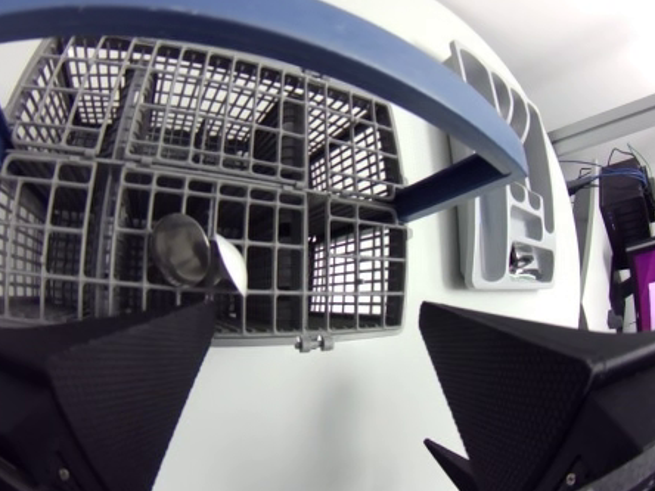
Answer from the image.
Which sits further from the lens, the surface at (435,488) or the metal spoon at (188,254)? -> surface at (435,488)
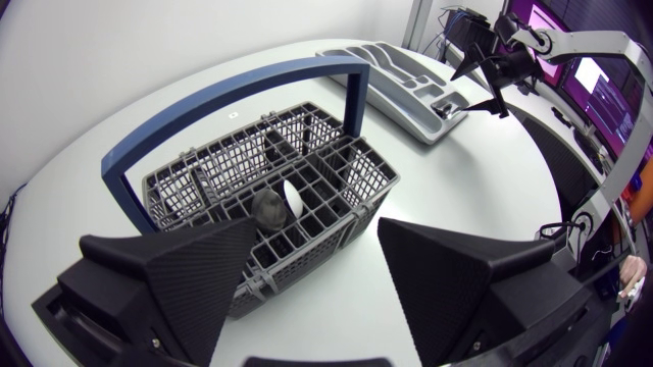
Which sits further from the lens, the surface at (372,293) or the blue handle at (235,97)? -> surface at (372,293)
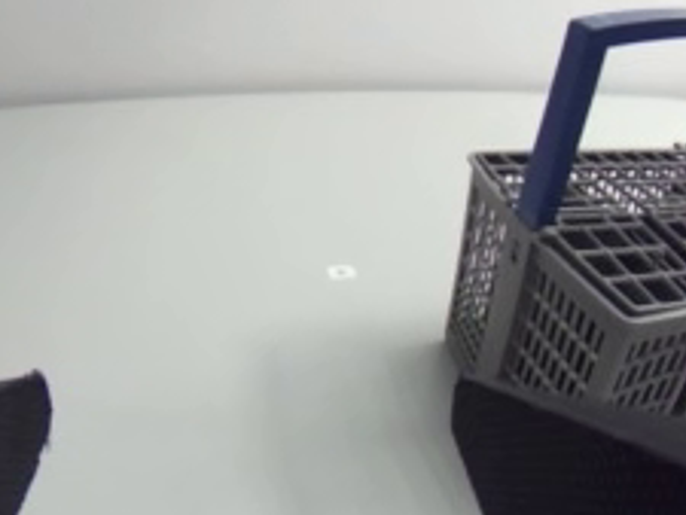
Which sits further from the lens, the basket at (647,351) or the surface at (510,403)? -> basket at (647,351)
